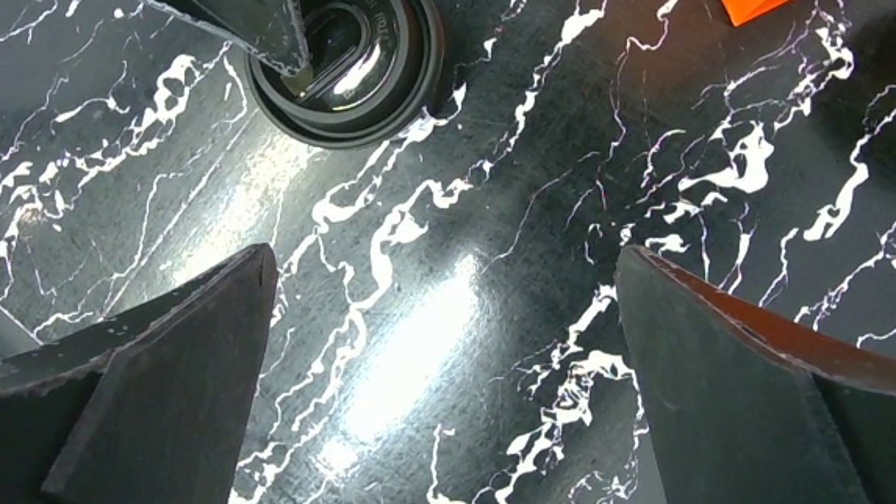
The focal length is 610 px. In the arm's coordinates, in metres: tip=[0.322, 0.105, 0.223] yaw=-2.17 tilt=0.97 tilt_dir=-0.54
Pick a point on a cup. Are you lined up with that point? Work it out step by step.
Cup: at (346, 46)
Going straight down, the gripper lands at: (480, 245)
Gap right in the picture: about -0.051 m
Gap up in the picture: about 0.085 m
Picture right, in the arm's axes = (cos(yaw), sin(yaw)) = (cos(-2.17), sin(-2.17)) = (-0.564, -0.826)
Picture up, in the arm's axes = (-sin(yaw), cos(yaw)) = (0.826, -0.564)
Move = gap right * picture right + gap up * picture up = -0.051 * (-0.564, -0.826) + 0.085 * (0.826, -0.564) = (0.099, -0.006) m
New position = tip + move = (0.322, 0.105) + (0.099, -0.006) = (0.421, 0.099) m
Distance to move = sqrt(0.099^2 + (-0.006)^2) = 0.099 m
Lined up (within 0.02 m)? 0.099 >= 0.02, so no
